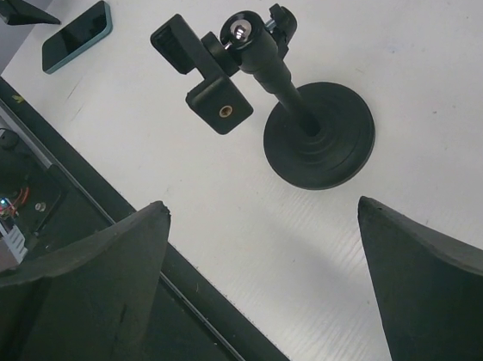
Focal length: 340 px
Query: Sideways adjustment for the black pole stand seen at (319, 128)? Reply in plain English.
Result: 0.052 m to the right to line up with the black pole stand seen at (319, 128).
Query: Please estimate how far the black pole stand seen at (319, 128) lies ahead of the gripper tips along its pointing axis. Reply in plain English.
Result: Roughly 0.151 m ahead of the tips.
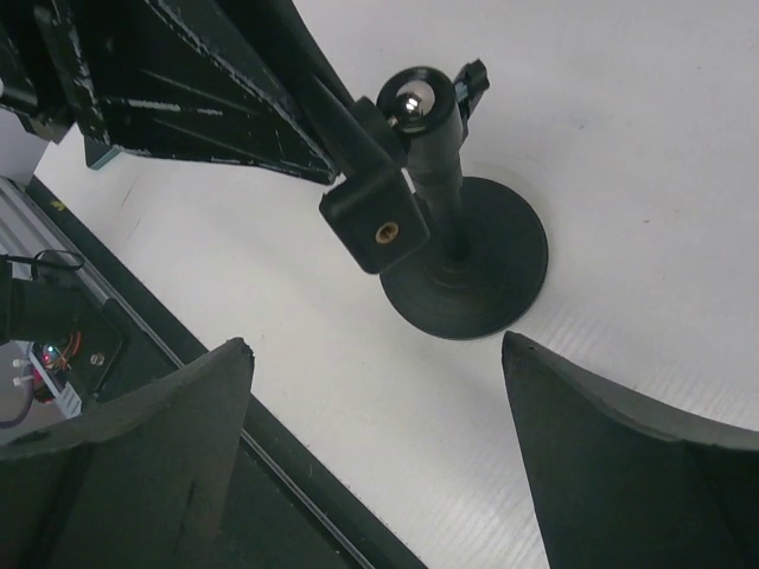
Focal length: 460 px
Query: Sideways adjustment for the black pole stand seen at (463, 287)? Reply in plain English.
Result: 0.055 m to the right to line up with the black pole stand seen at (463, 287).
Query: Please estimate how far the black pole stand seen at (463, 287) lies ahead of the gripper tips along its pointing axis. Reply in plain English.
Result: Roughly 0.114 m ahead of the tips.
